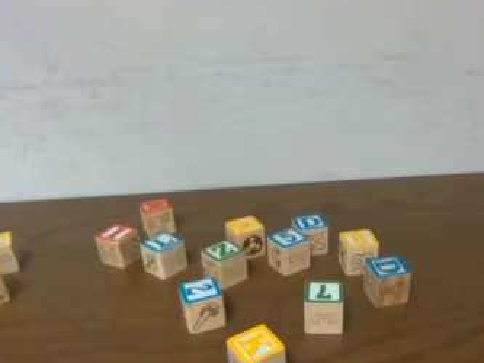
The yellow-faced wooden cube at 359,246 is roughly 1.4 in across.
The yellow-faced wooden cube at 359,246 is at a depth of 16.8 in.
